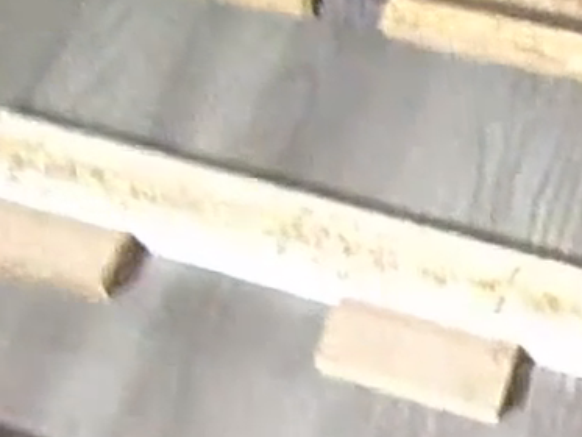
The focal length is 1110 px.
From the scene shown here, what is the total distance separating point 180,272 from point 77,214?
2.13 inches

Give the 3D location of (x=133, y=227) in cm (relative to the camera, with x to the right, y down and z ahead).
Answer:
(-7.1, 0.4, 50.5)

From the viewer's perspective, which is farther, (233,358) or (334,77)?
(334,77)

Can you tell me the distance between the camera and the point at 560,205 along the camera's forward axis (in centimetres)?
50.5

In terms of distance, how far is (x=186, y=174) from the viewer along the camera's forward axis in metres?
0.51

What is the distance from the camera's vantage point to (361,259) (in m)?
0.48

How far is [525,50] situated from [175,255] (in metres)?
0.20

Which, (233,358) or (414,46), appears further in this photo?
(414,46)

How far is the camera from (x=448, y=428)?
458 millimetres

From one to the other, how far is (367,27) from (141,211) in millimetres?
147

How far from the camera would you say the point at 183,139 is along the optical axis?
542 mm

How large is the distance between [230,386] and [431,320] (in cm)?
9.1

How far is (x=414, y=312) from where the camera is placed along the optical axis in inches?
18.50

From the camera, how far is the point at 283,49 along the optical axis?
562 mm

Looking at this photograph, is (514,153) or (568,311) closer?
(568,311)

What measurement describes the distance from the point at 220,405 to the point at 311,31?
19.9 cm

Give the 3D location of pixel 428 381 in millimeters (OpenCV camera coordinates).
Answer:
(57, 67, 453)

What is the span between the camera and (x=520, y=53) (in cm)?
53.6

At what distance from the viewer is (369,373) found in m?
0.46

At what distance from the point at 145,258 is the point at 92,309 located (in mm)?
33

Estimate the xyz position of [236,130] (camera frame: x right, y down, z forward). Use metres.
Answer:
(-0.026, -0.043, 0.540)
